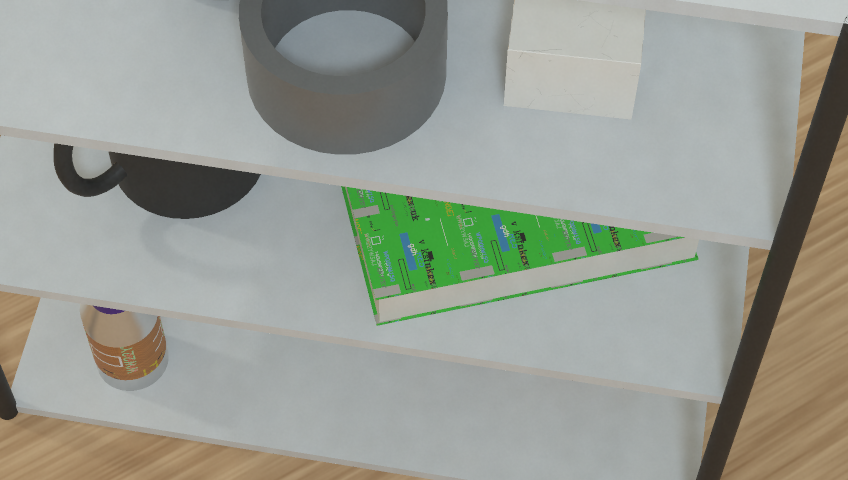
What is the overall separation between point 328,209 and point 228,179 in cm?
6.0

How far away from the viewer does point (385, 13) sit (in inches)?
35.30

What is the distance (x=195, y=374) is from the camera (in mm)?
1155

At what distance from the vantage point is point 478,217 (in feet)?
3.26

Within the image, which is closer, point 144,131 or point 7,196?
point 144,131

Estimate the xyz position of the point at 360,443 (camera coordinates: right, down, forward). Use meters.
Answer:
(-0.039, 0.126, 1.130)

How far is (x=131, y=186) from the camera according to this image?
101.6 cm

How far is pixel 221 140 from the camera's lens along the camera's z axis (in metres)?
0.86

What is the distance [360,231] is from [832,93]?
33.3cm

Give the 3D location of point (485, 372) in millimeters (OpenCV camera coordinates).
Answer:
(39, 84, 1156)

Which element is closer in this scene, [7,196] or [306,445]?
[7,196]

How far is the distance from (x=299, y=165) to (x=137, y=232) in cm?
19.9

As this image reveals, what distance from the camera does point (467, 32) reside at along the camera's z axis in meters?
0.90

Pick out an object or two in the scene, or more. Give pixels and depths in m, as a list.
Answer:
- block [574, 57]: 0.833 m
- bottle [125, 346]: 1.099 m

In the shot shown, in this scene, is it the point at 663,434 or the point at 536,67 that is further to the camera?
the point at 663,434

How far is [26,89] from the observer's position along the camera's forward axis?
2.875 ft

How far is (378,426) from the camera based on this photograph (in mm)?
1136

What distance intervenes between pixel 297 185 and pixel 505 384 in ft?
0.68
